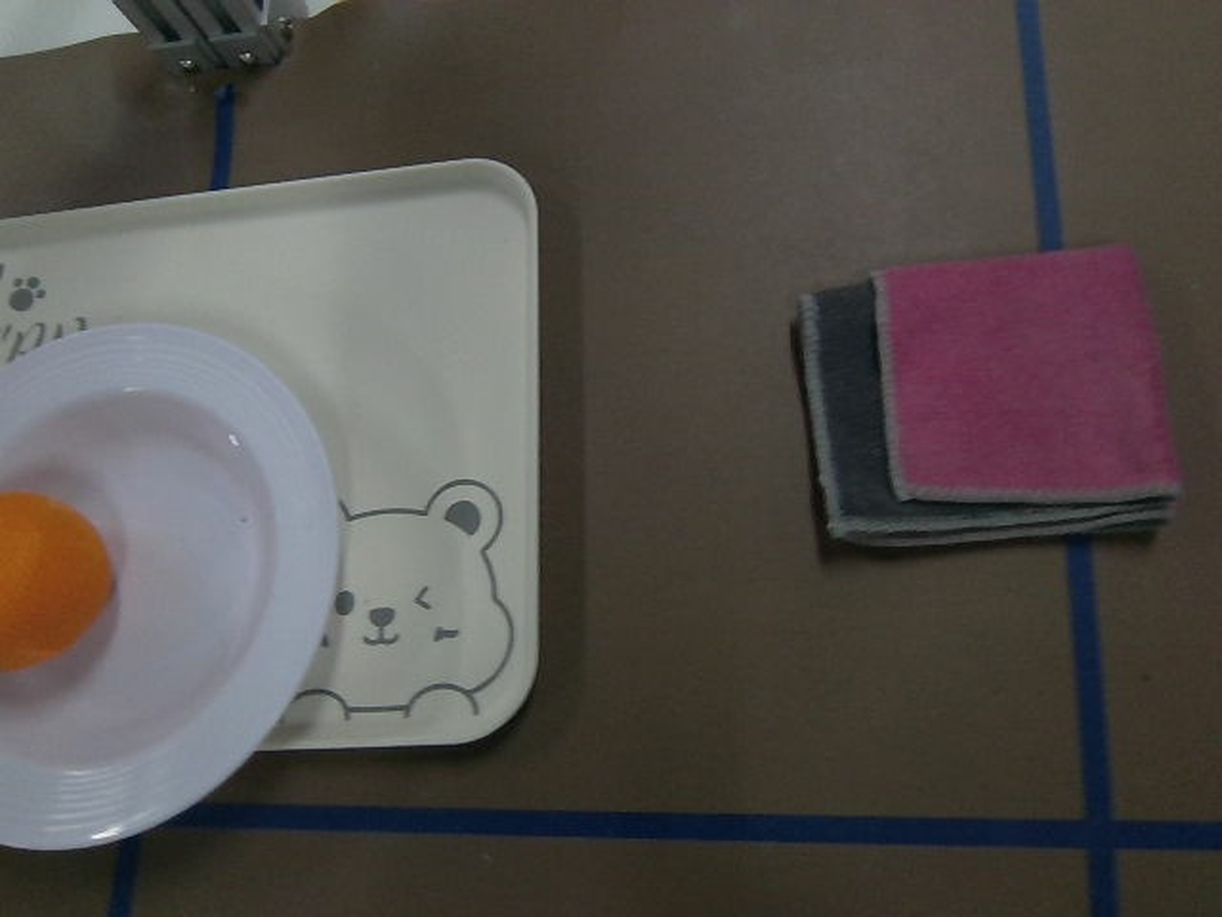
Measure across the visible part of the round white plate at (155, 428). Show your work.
Real size ≈ 22.3 cm
Edge pixels: (169, 327), (169, 816)
Size in the image = 816 - 327 = 489 px
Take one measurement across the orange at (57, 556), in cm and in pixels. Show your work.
Real size ≈ 6.5 cm
Edge pixels: (57, 503), (57, 654)
Size in the image = 654 - 503 = 151 px
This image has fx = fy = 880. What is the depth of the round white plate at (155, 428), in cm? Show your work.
Depth = focal length × real size / size in the image = 880 × 22.3 / 489 = 40.1 cm
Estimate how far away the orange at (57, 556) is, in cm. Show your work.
Depth = focal length × real size / size in the image = 880 × 6.5 / 151 = 37.9 cm
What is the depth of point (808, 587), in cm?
36.3
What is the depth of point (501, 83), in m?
0.44
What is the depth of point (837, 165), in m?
0.41
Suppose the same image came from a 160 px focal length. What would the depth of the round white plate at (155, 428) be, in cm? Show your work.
Depth = focal length × real size / size in the image = 160 × 22.3 / 489 = 7.3 cm
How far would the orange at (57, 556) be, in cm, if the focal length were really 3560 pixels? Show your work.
Depth = focal length × real size / size in the image = 3560 × 6.5 / 151 = 153.2 cm
